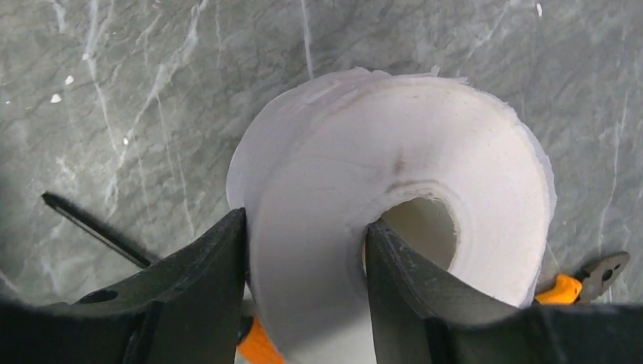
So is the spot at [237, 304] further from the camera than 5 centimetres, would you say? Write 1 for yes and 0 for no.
1
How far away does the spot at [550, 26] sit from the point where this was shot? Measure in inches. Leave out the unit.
10.5
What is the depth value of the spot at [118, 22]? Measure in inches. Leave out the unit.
7.8
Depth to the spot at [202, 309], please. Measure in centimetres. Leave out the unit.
8.8
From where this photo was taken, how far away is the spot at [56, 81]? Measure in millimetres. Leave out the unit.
195
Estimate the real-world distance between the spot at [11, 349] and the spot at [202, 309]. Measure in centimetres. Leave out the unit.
5.0
